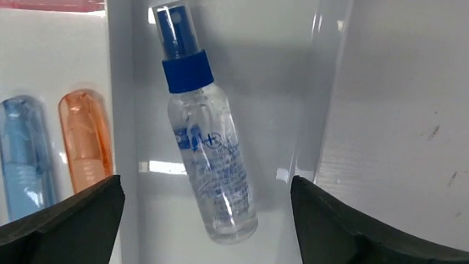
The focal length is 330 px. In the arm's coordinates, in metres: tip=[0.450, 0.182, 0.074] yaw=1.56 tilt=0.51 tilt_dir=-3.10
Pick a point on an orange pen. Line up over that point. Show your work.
Orange pen: at (82, 116)
Going straight down, the gripper lands at: (210, 156)
Error right in the picture ≈ -0.069 m
Error up in the picture ≈ 0.020 m
Picture right, in the arm's axes = (cos(yaw), sin(yaw)) = (cos(1.56), sin(1.56)) = (0.011, 1.000)
Picture up, in the arm's axes = (-sin(yaw), cos(yaw)) = (-1.000, 0.011)
Move = error right × picture right + error up × picture up = -0.069 × (0.011, 1.000) + 0.020 × (-1.000, 0.011) = (-0.021, -0.069) m
Target = tip + move = (0.450, 0.182) + (-0.021, -0.069) = (0.429, 0.113) m
Length of the move = √((-0.021)² + (-0.069)²) = 0.072 m
Lined up already (within 0.02 m)? 0.072 ≥ 0.02, so no
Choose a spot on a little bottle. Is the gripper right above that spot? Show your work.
Little bottle: at (199, 110)
Going straight down, the gripper lands at: (210, 156)
Error right in the picture ≈ -0.006 m
Error up in the picture ≈ 0.025 m
Picture right, in the arm's axes = (cos(yaw), sin(yaw)) = (cos(1.56), sin(1.56)) = (0.011, 1.000)
Picture up, in the arm's axes = (-sin(yaw), cos(yaw)) = (-1.000, 0.011)
Move = error right × picture right + error up × picture up = -0.006 × (0.011, 1.000) + 0.025 × (-1.000, 0.011) = (-0.025, -0.006) m
Target = tip + move = (0.450, 0.182) + (-0.025, -0.006) = (0.425, 0.176) m
Length of the move = √((-0.025)² + (-0.006)²) = 0.026 m
Lined up (within 0.02 m)? 0.026 ≥ 0.02, so no
